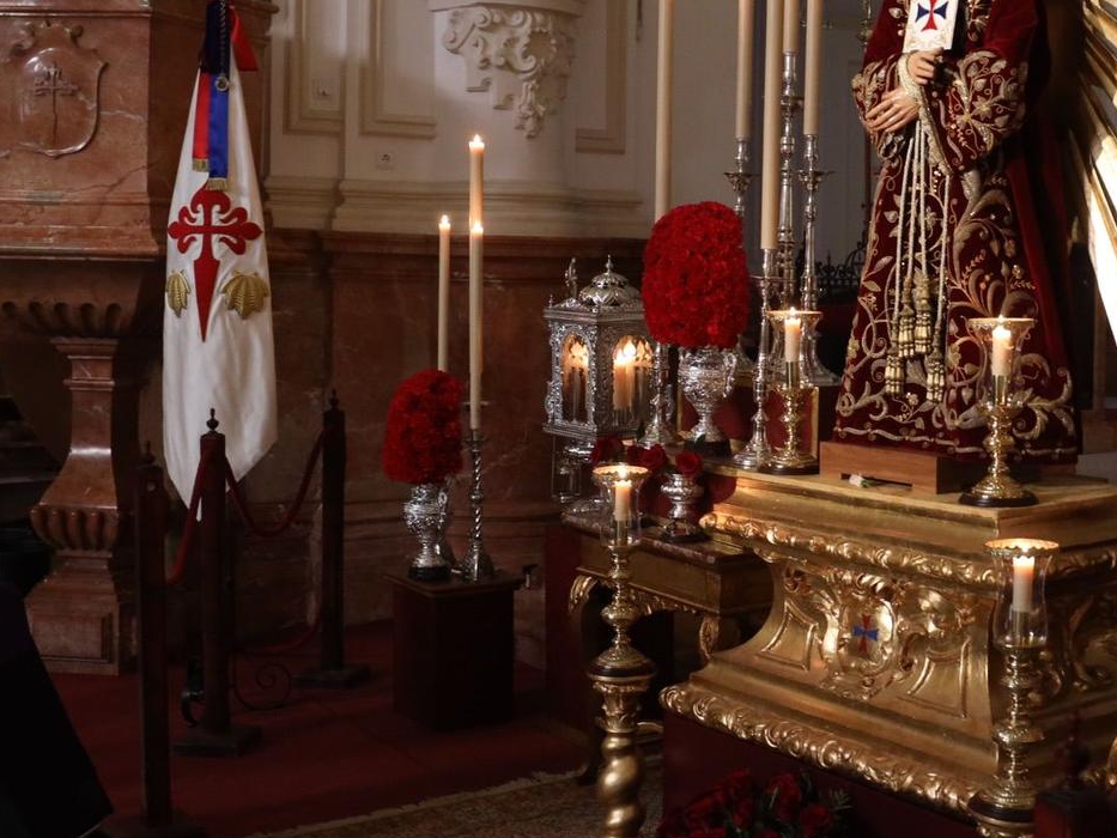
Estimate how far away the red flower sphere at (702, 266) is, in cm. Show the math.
Edge pixels: (695, 202), (695, 349)
True size ~ 38.2 cm
Apparent size = 349 - 202 = 147 px
Focal length ~ 1660 px
Depth = focal length * true size / apparent size = 1660 * 38.2 / 147 = 431.4 cm
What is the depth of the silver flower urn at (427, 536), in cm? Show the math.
Edge pixels: (426, 483), (430, 581)
True size ~ 31.8 cm
Apparent size = sqrt((430 - 426)**2 + (581 - 483)**2) = 98 px
Depth = focal length * true size / apparent size = 1660 * 31.8 / 98 = 538.7 cm
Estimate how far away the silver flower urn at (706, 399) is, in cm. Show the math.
Edge pixels: (712, 346), (700, 447)
True size ~ 28.3 cm
Apparent size = sqrt((712 - 700)**2 + (447 - 346)**2) = 102 px
Depth = focal length * true size / apparent size = 1660 * 28.3 / 102 = 460.6 cm
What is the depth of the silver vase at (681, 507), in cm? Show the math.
Edge pixels: (678, 472), (683, 542)
True size ~ 18.6 cm
Apparent size = sqrt((683 - 678)**2 + (542 - 472)**2) = 70 px
Depth = focal length * true size / apparent size = 1660 * 18.6 / 70 = 441.1 cm
